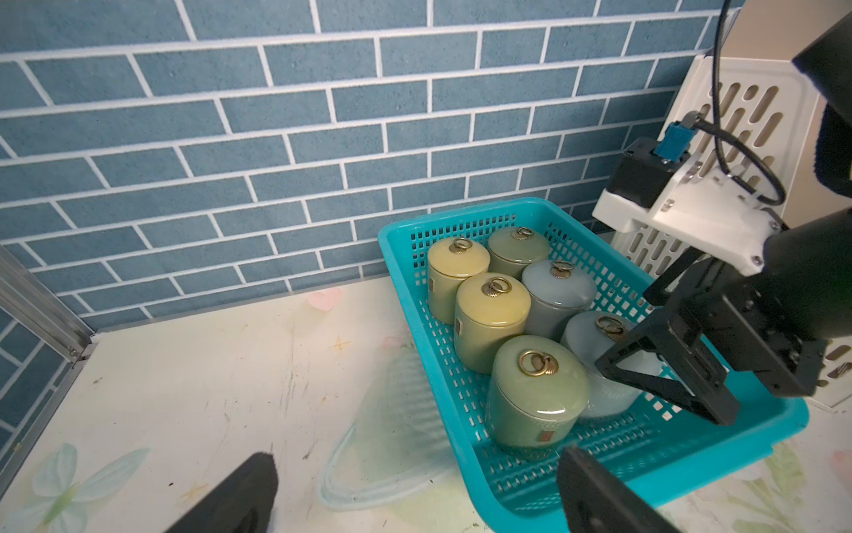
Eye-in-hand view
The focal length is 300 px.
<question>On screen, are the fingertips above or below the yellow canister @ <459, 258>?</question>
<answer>below</answer>
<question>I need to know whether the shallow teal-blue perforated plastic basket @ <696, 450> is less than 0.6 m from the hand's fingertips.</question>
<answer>yep</answer>
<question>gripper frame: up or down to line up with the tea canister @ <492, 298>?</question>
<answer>down</answer>
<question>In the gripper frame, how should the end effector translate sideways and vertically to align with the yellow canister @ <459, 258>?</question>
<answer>0.054 m to the right, 0.054 m down</answer>
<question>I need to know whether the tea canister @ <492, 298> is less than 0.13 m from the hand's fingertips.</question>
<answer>nope</answer>
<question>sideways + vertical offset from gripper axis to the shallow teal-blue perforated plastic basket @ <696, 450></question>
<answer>0.194 m to the right, 0.100 m down</answer>
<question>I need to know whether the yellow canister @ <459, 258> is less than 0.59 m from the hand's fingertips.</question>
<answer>yep</answer>
